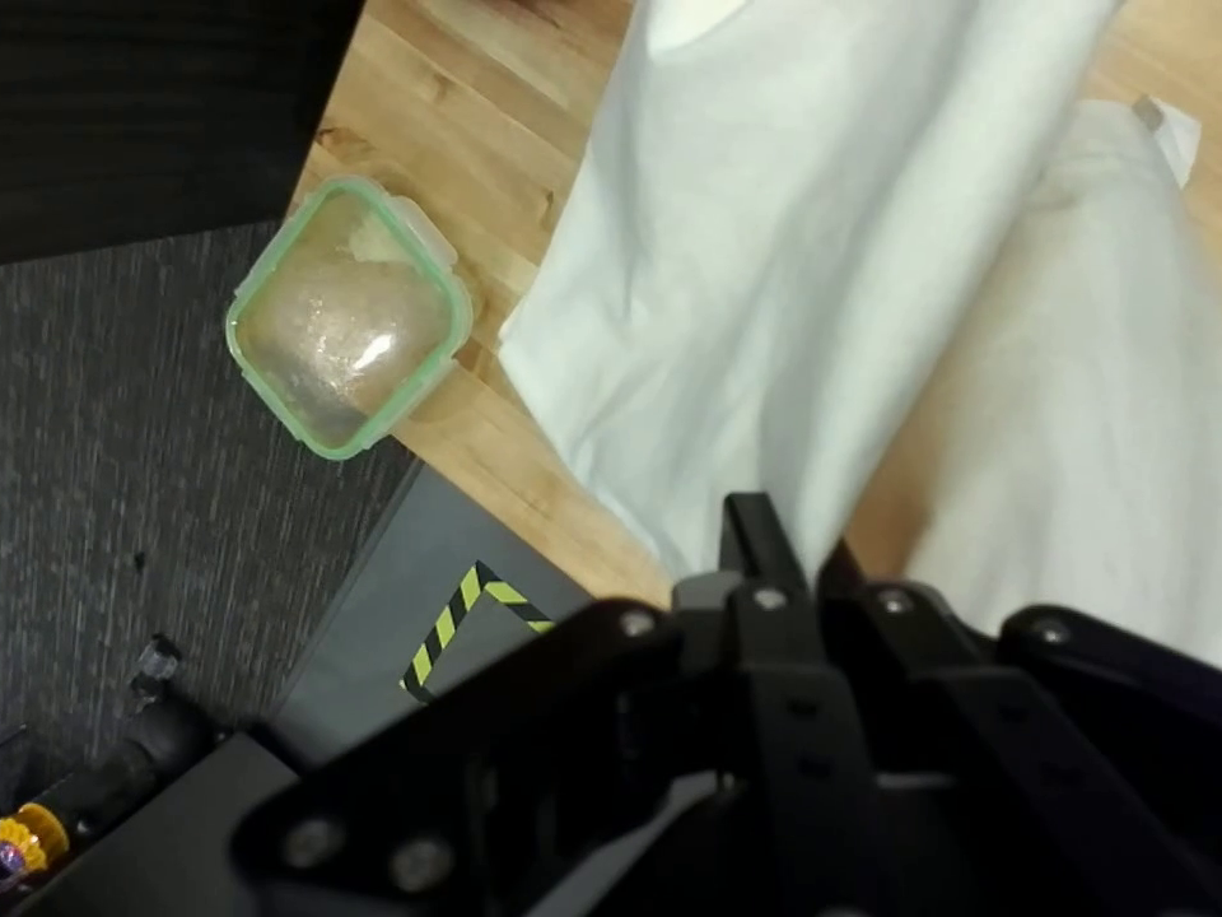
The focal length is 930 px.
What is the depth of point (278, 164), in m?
1.056
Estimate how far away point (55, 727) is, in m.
3.002
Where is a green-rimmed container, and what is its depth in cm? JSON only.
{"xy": [349, 313], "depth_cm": 72.7}
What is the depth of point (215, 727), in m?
2.672
